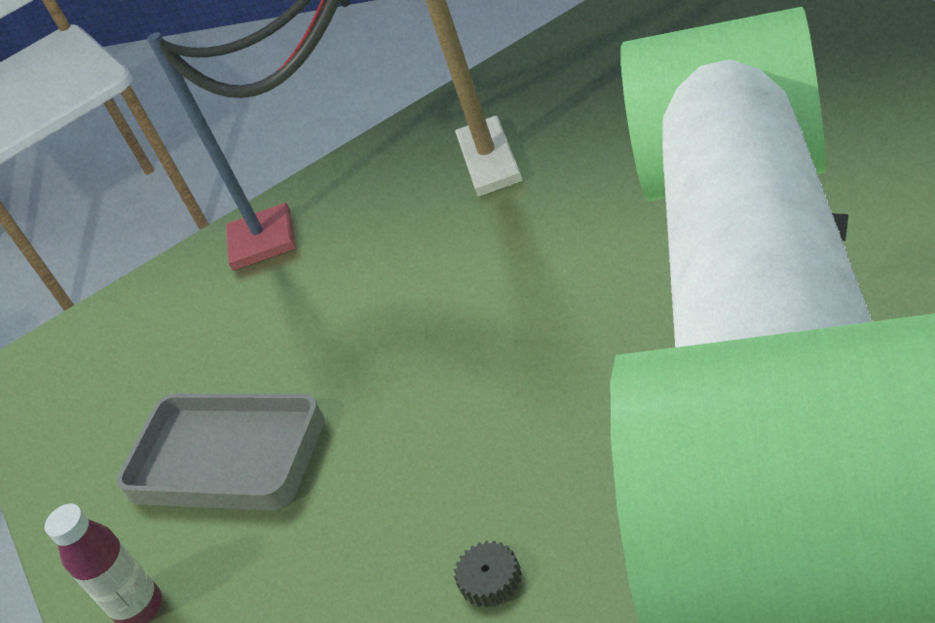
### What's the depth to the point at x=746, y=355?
15.0 in.

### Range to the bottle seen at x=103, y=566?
36.6 in.

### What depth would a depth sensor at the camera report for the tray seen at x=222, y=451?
43.2 in.

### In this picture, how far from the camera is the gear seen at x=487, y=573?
35.6 in.

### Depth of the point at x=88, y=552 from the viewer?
36.2 in.

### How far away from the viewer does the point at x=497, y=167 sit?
49.8 in.

